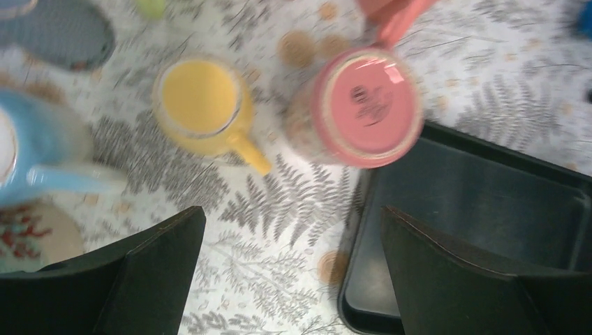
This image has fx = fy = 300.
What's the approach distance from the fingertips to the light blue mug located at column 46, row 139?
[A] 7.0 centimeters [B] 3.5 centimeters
A
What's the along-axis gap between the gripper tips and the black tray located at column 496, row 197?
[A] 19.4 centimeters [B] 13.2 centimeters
B
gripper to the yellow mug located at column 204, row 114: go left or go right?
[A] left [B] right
A
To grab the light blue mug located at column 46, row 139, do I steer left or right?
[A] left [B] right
A
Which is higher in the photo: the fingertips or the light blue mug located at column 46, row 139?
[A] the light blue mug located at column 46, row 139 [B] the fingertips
A
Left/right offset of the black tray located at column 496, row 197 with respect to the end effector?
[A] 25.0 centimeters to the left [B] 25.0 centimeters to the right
B
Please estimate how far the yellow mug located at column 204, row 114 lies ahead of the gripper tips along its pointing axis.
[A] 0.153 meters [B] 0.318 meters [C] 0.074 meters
C
